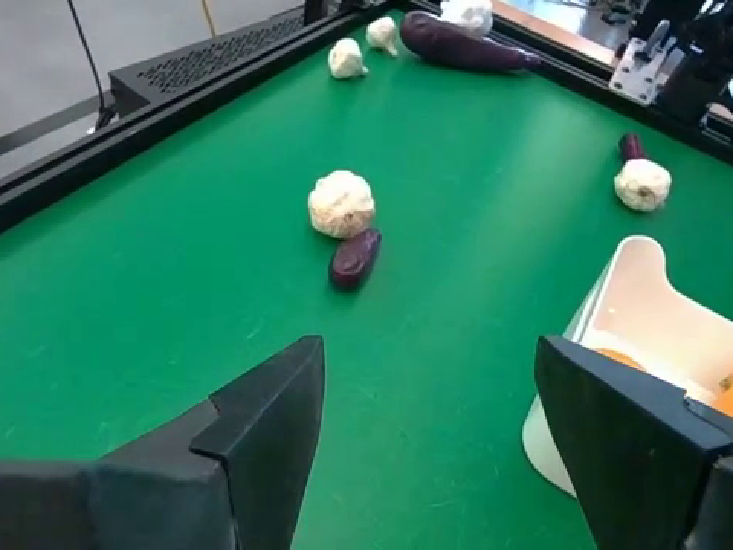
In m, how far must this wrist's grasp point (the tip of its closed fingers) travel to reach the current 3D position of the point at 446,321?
0.219

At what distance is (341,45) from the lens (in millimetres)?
480

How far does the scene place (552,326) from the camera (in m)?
0.336

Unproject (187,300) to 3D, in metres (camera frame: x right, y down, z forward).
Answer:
(-0.107, 0.015, 0.301)

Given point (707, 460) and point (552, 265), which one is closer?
point (707, 460)

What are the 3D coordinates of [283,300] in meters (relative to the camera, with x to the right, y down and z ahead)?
(-0.052, 0.016, 0.313)

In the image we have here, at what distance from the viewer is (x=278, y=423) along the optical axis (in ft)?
0.245

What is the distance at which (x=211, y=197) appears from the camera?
359 millimetres

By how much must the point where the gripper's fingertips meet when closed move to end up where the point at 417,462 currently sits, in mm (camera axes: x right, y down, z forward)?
(13, 79, 152)

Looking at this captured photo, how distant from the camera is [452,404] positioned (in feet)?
0.939

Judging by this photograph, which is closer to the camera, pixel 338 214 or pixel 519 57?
pixel 338 214

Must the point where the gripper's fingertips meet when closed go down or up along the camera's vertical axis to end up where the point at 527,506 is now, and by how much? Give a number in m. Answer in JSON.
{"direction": "down", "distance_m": 0.102}

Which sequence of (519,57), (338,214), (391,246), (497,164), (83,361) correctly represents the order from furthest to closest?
1. (519,57)
2. (497,164)
3. (391,246)
4. (338,214)
5. (83,361)

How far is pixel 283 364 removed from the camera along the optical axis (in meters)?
0.089

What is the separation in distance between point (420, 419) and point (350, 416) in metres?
0.040

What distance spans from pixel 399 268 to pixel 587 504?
267 mm

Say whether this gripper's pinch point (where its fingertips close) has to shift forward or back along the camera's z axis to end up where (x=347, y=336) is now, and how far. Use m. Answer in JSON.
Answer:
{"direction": "forward", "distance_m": 0.194}

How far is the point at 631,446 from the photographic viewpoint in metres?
0.071

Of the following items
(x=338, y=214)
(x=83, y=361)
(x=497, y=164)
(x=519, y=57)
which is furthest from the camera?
(x=519, y=57)

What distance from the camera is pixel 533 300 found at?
34.9cm

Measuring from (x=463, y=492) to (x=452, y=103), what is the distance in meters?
0.383

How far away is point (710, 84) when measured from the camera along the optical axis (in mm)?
505

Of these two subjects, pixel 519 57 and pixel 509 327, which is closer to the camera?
pixel 509 327

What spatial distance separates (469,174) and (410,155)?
0.055 meters

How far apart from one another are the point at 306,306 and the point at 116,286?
0.112m

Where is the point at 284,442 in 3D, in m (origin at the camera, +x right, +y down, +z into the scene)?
(-0.013, 0.026, 0.078)

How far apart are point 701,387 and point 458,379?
0.537ft
